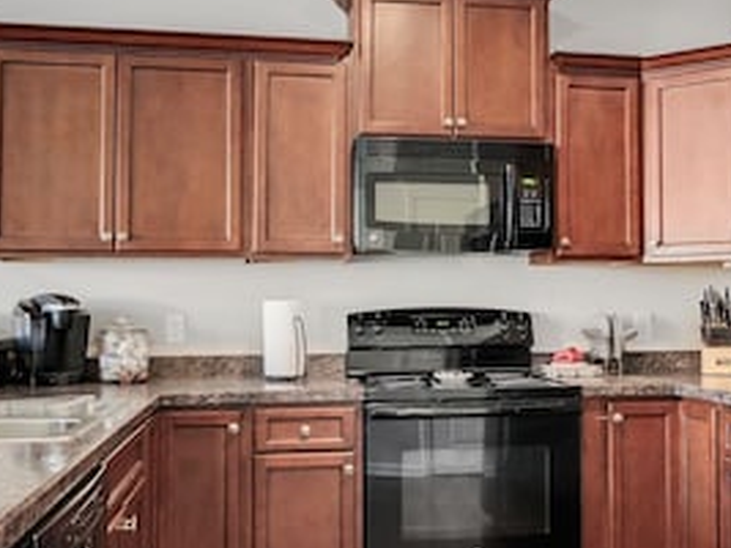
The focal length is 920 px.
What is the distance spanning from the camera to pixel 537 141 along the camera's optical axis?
349 centimetres

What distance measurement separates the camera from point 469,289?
3.81m

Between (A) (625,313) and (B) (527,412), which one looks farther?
(A) (625,313)

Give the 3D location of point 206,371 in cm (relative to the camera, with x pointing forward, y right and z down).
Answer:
(369, -61, 39)

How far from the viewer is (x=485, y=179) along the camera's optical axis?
3.45 metres

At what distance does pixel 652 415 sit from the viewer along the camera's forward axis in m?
3.20

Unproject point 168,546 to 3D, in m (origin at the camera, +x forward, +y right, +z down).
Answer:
(3.09, -0.64, 0.90)

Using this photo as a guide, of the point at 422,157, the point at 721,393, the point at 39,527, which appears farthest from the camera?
the point at 422,157

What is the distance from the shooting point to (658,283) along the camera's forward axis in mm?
3873

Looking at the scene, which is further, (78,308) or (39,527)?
(78,308)

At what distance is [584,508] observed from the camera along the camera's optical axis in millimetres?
3184

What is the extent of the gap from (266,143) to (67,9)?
3.30 ft

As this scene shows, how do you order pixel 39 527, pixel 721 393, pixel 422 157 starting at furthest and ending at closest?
1. pixel 422 157
2. pixel 721 393
3. pixel 39 527

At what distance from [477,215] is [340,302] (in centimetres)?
70

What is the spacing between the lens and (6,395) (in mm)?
3111

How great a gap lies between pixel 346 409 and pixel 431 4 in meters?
1.53

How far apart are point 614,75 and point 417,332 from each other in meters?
1.29

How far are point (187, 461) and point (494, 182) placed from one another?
149 cm

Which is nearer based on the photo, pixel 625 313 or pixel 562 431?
pixel 562 431

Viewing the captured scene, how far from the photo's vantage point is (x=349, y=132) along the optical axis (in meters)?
3.48

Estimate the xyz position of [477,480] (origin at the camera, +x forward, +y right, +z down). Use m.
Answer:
(3.14, 0.40, 0.72)

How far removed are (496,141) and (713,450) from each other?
54.3 inches

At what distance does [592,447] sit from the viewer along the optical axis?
3.19 meters
